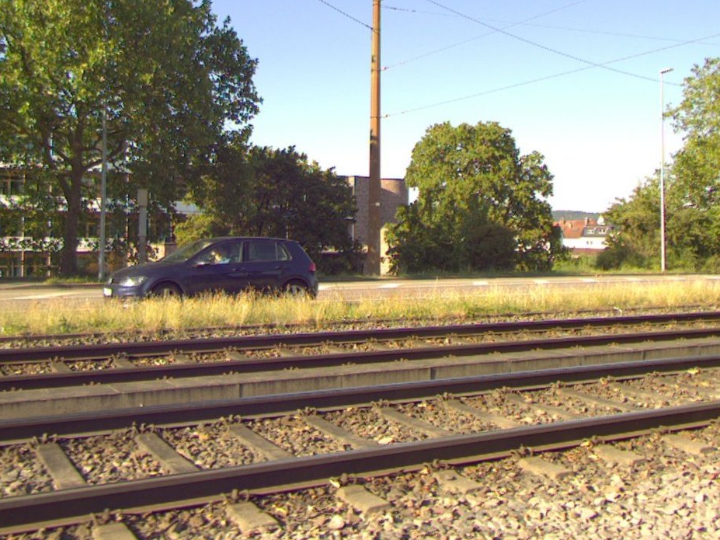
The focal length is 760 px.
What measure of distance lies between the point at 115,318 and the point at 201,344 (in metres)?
1.74

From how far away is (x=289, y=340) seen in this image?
929cm

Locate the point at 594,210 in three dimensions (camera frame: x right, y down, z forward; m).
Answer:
(12.99, -3.31, 45.11)

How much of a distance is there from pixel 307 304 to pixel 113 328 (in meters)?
3.28

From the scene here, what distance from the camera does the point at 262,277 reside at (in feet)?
47.3

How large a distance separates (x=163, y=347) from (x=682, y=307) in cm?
934

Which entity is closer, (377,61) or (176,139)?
(176,139)

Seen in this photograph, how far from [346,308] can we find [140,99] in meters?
15.2

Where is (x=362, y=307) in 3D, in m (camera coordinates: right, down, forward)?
(0.00, 0.55, 11.95)

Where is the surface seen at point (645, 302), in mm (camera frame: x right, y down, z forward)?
(5248, 564, 15233)

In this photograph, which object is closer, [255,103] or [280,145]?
[255,103]

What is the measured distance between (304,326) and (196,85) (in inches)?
692

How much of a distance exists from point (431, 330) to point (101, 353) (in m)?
4.51

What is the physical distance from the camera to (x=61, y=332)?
29.7 ft

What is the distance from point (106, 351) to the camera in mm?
7995

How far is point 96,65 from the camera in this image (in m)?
22.6

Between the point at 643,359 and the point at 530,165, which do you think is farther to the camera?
the point at 530,165

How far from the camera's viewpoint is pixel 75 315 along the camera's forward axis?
9.72 meters

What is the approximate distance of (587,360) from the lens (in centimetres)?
785

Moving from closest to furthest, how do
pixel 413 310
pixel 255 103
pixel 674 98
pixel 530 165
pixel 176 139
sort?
pixel 413 310
pixel 176 139
pixel 255 103
pixel 674 98
pixel 530 165

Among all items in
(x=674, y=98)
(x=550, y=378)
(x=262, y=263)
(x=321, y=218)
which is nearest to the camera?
(x=550, y=378)

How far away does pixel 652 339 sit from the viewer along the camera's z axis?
30.6 ft

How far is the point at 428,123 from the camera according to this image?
5436 centimetres
